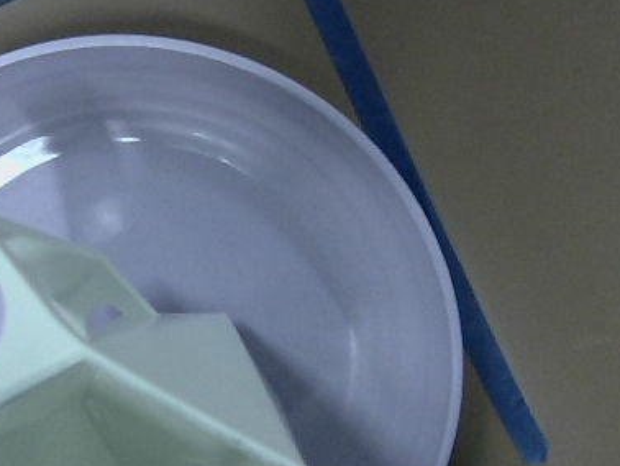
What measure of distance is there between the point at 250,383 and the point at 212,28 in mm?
112

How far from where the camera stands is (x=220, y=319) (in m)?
0.221

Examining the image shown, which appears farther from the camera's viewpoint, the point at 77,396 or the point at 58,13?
the point at 58,13

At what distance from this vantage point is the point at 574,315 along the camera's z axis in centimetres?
25.6

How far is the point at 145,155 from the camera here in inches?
9.12

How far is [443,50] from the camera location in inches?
9.44

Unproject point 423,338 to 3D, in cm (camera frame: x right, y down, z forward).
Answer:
(3.5, 3.2, 23.5)

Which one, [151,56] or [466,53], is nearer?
[151,56]

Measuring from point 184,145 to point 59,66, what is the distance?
43 mm

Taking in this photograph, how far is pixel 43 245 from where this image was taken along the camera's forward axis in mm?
192

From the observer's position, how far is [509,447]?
262 mm

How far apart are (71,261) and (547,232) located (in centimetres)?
14.9

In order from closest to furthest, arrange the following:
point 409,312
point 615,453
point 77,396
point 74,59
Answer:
point 77,396
point 74,59
point 409,312
point 615,453

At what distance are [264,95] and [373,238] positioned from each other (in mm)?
54

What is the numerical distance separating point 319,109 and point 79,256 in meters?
0.078

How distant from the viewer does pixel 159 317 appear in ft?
0.731

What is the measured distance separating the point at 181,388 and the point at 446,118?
12.8 cm

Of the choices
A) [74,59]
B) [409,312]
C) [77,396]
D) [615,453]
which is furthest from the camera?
[615,453]

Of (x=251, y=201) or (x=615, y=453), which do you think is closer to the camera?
(x=251, y=201)

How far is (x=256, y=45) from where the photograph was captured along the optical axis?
23.5 cm

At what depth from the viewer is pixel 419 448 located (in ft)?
0.783

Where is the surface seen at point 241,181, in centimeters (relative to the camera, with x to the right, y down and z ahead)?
(-2.1, -1.6, 23.5)

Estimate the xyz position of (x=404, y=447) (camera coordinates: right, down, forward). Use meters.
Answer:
(0.030, 0.068, 0.242)
